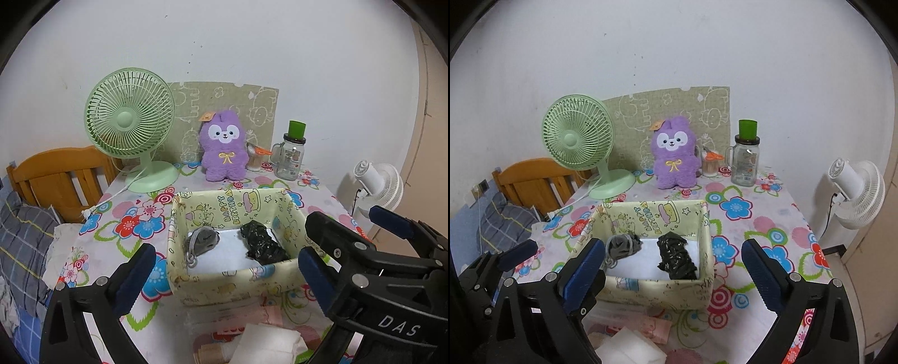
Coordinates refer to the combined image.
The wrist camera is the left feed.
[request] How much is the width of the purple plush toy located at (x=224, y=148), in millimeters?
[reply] 132
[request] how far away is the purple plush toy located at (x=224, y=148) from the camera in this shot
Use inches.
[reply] 18.4
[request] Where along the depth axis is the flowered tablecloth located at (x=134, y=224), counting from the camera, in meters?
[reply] 0.338
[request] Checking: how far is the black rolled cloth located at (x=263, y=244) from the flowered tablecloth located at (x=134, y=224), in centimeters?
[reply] 27.1
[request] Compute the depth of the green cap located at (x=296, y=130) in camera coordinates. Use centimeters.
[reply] 44.9
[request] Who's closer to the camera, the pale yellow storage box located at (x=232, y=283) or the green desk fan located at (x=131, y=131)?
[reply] pale yellow storage box
